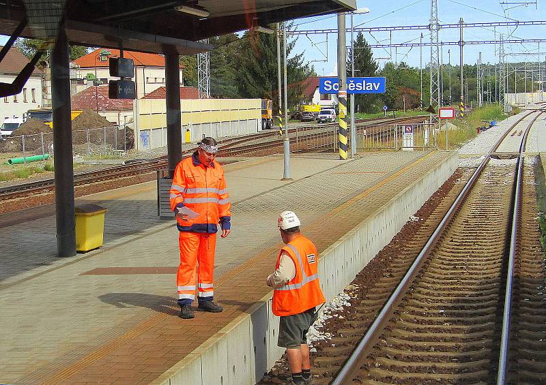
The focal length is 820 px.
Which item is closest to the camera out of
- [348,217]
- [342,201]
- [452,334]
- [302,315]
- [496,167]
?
[302,315]

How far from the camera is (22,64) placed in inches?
1063

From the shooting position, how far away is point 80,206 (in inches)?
497

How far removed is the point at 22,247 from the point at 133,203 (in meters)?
5.94

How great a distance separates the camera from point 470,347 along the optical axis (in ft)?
27.6

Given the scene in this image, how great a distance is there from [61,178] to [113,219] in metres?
4.52

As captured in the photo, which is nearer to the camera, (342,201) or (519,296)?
(519,296)

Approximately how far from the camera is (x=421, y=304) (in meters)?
10.3

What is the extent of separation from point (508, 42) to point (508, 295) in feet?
161

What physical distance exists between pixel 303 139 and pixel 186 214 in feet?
128

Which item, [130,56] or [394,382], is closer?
[394,382]

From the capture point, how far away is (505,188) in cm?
2431

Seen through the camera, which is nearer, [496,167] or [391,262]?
[391,262]

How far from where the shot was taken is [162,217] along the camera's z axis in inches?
630

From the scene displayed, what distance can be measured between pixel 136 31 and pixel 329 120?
213 ft

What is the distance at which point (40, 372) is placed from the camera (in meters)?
6.26

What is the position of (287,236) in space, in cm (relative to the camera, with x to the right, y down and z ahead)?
(12, 37, 679)

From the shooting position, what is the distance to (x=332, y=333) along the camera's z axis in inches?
350

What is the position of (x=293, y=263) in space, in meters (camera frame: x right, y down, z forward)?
(0.17, 0.58, 6.72)

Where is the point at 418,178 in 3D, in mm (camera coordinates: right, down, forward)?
(3825, -360, 21562)

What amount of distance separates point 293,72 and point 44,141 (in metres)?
34.0

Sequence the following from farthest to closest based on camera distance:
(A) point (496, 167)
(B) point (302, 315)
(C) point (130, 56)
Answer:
(C) point (130, 56) → (A) point (496, 167) → (B) point (302, 315)

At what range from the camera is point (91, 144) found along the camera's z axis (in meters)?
40.0
